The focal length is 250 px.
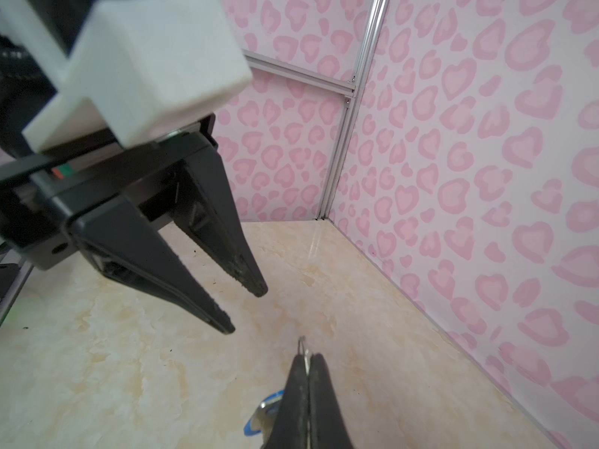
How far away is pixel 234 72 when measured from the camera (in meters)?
0.066

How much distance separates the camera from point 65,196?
0.095 meters

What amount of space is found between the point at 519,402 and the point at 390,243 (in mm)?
378

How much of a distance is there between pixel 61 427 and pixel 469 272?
0.660m

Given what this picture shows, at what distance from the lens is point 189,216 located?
15.2 centimetres

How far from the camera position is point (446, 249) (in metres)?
0.549

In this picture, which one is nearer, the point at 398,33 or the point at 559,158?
the point at 559,158

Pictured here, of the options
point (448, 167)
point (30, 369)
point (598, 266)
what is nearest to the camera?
point (30, 369)

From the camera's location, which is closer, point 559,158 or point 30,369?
point 30,369

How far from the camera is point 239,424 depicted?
1.024 feet

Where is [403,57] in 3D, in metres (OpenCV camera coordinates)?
(0.270, -0.408, 0.649)

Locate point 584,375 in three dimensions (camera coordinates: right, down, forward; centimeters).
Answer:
(43.2, 21.4, 36.5)

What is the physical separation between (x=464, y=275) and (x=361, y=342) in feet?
0.858

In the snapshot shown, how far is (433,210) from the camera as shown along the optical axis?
22.66 inches

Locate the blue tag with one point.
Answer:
[261, 412]

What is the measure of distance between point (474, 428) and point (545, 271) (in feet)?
0.858

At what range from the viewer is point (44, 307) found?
39.1 cm

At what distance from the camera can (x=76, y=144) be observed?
0.340ft
